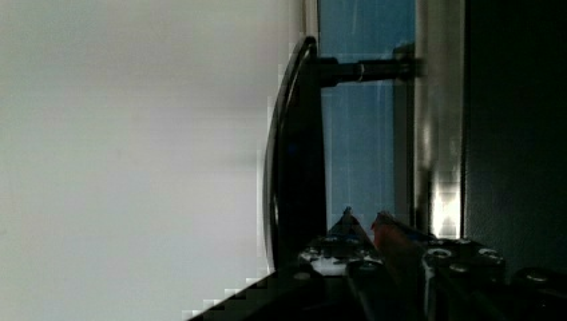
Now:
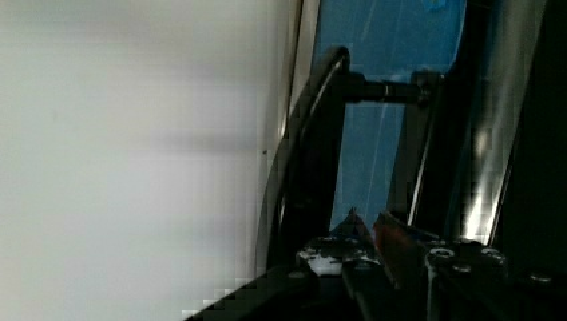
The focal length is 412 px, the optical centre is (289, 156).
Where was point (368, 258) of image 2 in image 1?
on the gripper
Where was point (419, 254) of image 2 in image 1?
on the gripper
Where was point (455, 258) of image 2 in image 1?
on the gripper
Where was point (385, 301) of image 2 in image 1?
on the gripper
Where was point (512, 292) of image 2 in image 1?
on the gripper
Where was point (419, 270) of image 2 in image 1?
on the gripper
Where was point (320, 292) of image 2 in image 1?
on the gripper
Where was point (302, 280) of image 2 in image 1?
on the gripper
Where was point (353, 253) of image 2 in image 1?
on the gripper
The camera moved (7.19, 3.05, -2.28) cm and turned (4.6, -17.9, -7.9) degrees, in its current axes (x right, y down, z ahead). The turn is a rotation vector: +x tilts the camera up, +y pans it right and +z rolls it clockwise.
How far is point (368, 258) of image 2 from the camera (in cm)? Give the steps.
Same point in image 1: it moves with the camera, so can't triangulate
Estimated depth ≈ 12.0 cm
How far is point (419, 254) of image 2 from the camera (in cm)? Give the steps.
Same point in image 1: it moves with the camera, so can't triangulate
Estimated depth ≈ 13.6 cm
